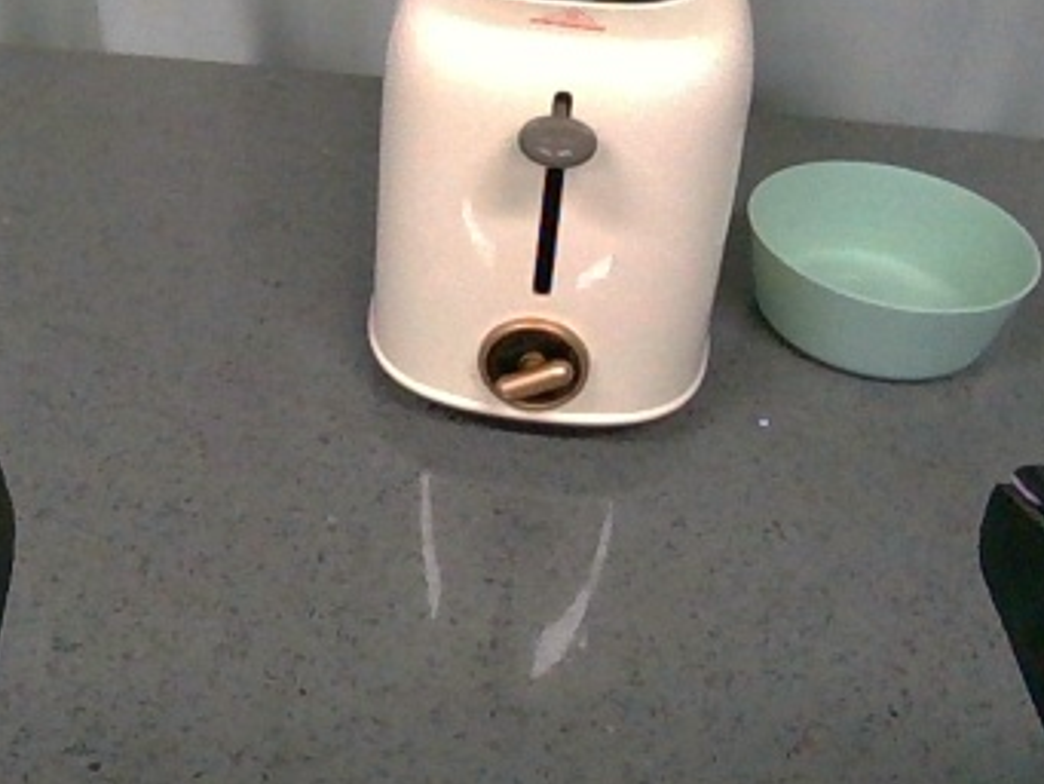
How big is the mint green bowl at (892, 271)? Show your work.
Actual size: about 11.4 cm
Edge pixels: (754, 271), (1039, 271)
Size in pixels = 1039 - 754 = 285 px
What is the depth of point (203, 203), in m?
0.619
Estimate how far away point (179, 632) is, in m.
0.387
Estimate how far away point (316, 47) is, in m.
0.762
